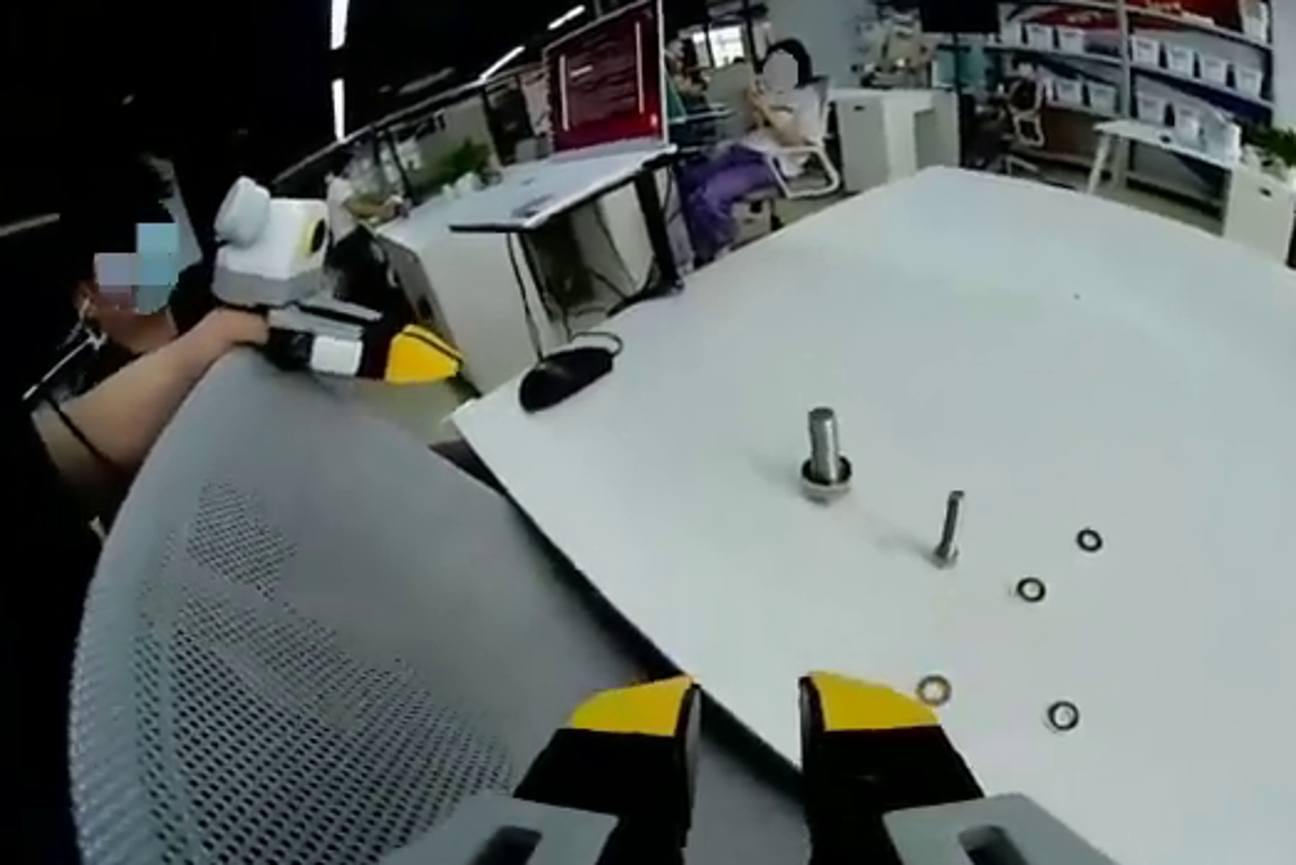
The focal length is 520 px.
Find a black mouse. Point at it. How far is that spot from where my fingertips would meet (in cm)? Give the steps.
Where the fingertips would meet: pixel (770, 662), depth ≈ 12.8 cm
Black mouse: pixel (563, 370), depth ≈ 54.1 cm
Ahead = object depth - fingertip depth = 54.1 - 12.8 = 41.3 cm
Right of the fingertips ≈ -18.7 cm
Down from the fingertips ≈ -13.9 cm
Total distance = sqrt(ahead^2 + right^2 + down^2) = sqrt(41.3^2 + (-18.7)^2 + (-13.9)^2) = 47.4 cm
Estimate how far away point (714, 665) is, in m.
0.286
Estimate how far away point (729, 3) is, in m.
4.285
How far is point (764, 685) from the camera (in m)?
0.271
